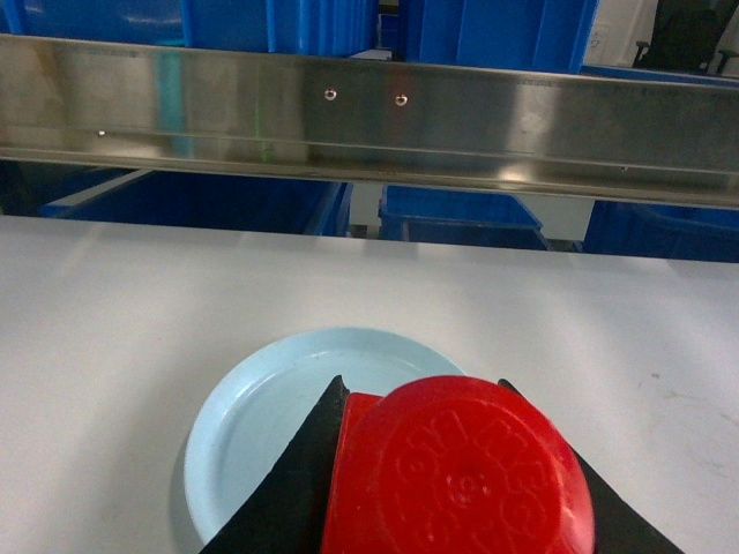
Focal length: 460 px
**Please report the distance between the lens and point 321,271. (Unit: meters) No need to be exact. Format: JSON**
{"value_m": 0.44}

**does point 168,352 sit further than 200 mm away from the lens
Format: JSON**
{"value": true}

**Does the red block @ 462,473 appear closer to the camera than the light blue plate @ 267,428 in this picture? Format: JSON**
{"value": true}

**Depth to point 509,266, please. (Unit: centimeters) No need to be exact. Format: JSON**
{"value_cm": 47}

